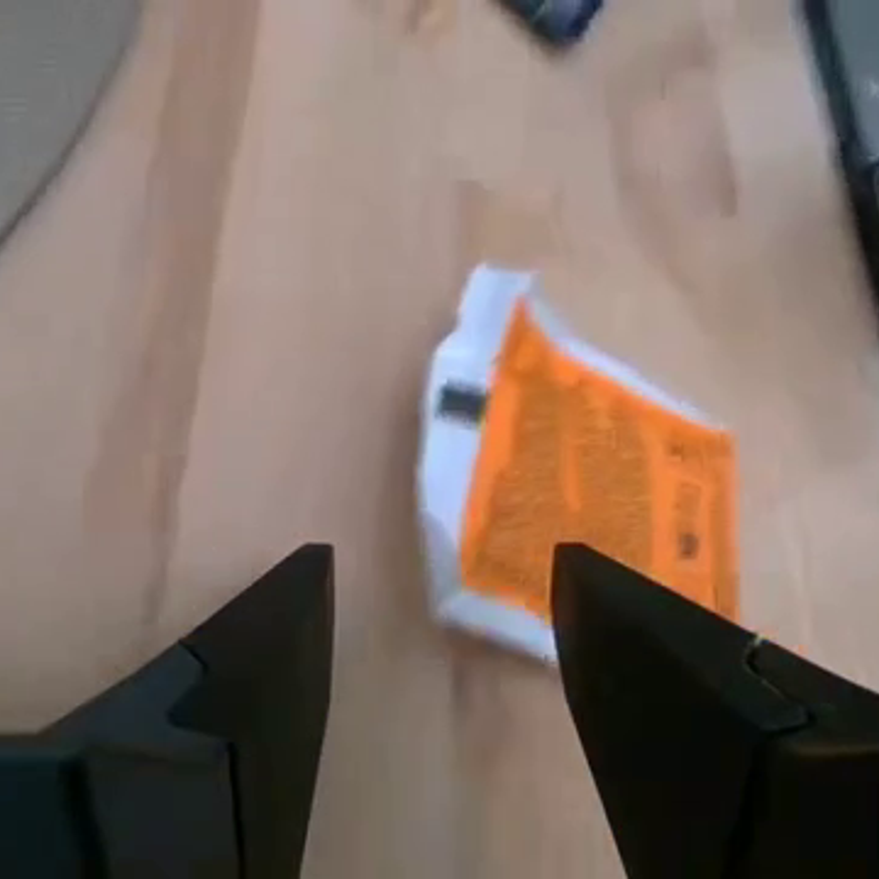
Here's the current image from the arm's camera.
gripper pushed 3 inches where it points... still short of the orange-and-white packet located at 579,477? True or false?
false

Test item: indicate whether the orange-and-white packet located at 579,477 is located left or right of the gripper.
right

